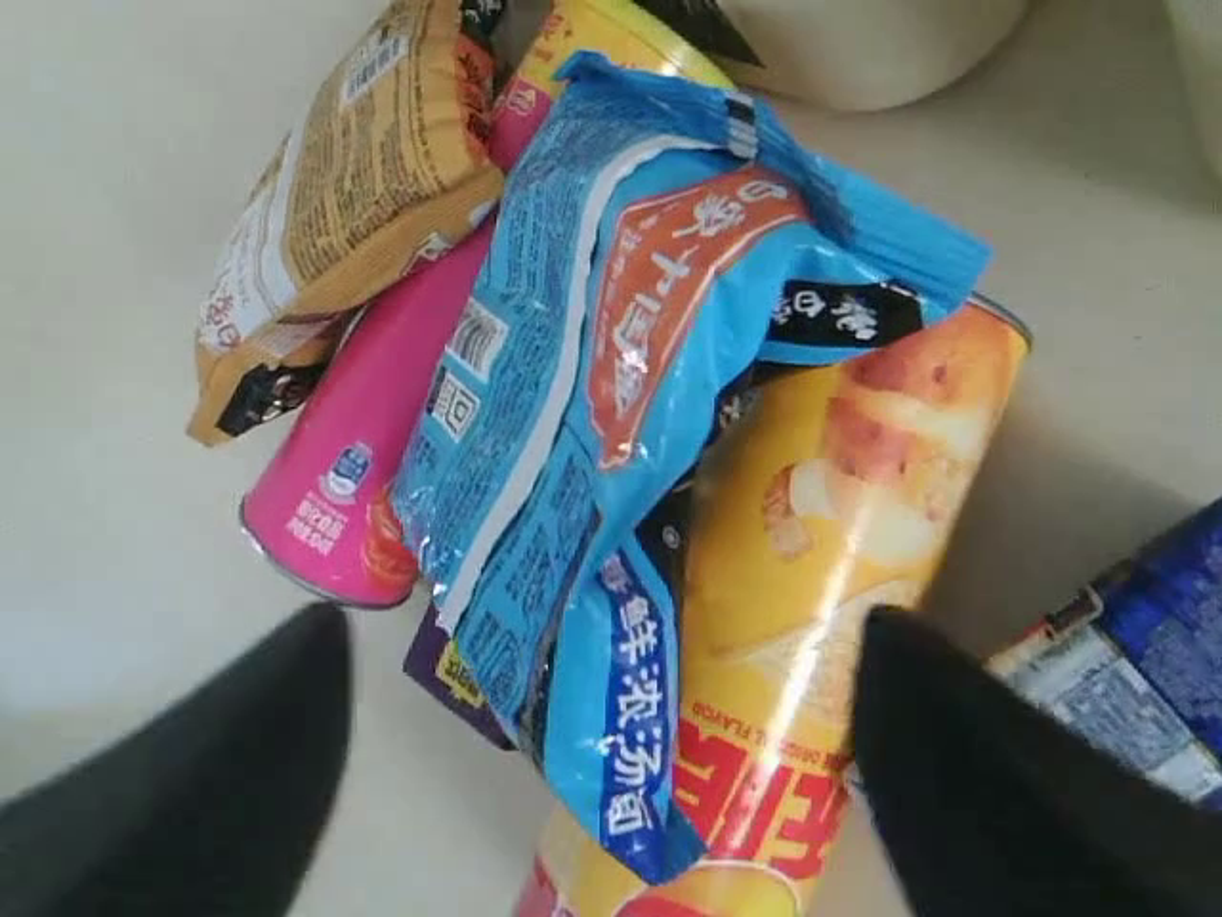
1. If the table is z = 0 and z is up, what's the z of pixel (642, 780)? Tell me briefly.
Its height is 93 mm.
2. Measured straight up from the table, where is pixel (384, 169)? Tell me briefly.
Its height is 85 mm.
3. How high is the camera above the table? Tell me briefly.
The camera is at 267 mm.
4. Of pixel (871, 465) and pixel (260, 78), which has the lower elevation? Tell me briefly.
It's pixel (260, 78).
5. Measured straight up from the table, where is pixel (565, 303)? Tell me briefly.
Its height is 107 mm.
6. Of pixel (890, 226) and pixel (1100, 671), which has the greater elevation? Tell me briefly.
Pixel (890, 226) is higher.
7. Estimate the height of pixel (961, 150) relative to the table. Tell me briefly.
Its height is 0 mm.
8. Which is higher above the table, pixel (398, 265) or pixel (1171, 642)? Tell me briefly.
It's pixel (398, 265).
